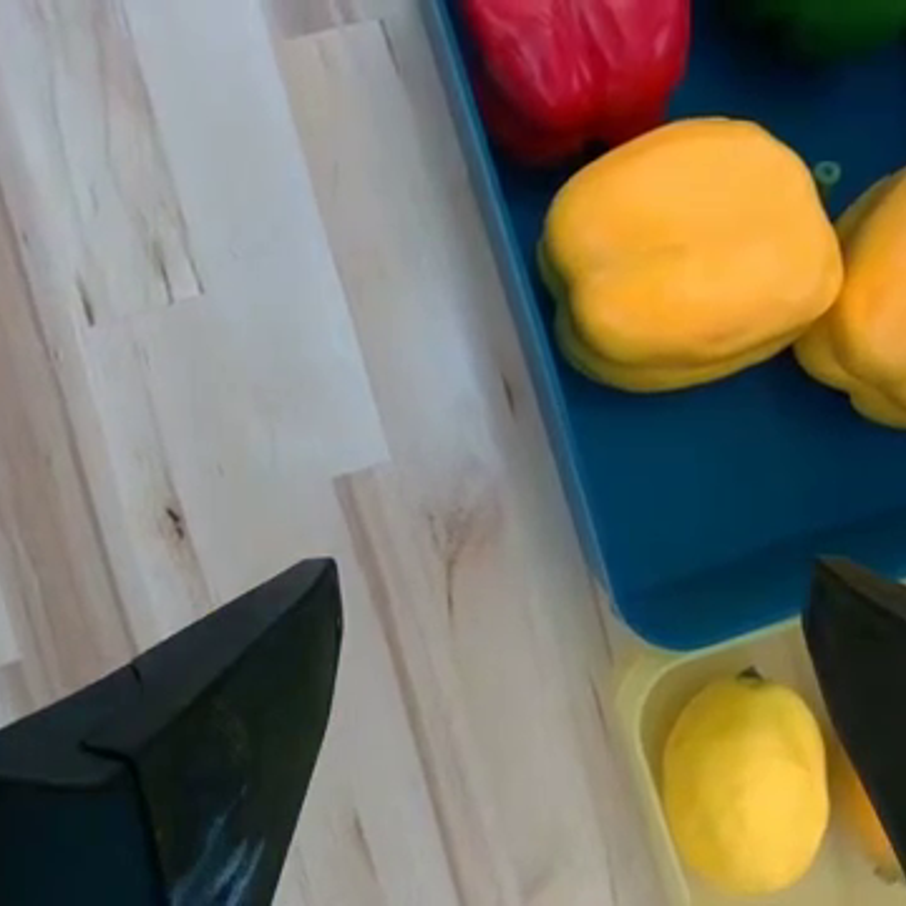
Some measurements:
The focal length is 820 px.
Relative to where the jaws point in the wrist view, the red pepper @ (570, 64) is 8.0 centimetres up.
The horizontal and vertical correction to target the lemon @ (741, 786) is 5.9 centimetres to the right and 11.5 centimetres down.
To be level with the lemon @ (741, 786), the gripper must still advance 9.2 centimetres.
